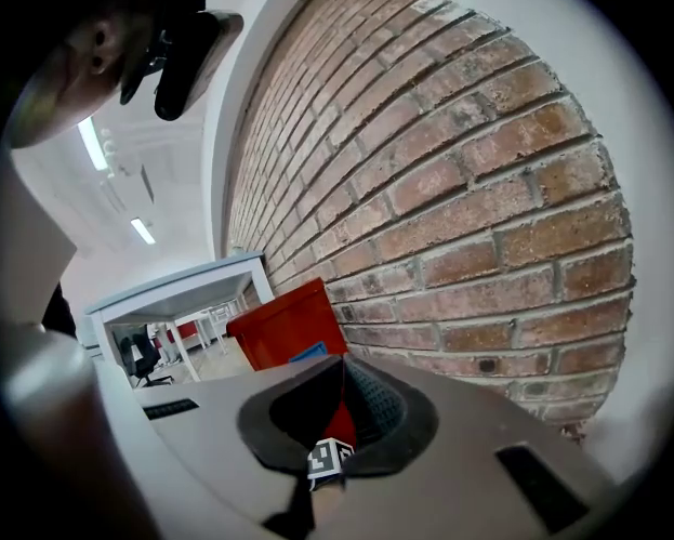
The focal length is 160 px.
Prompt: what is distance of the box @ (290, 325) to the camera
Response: Estimated at 28.2 centimeters.

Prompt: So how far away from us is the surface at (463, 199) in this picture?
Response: That's 16.4 centimeters.

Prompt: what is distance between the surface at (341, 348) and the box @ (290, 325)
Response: They're about 12.9 centimeters apart.

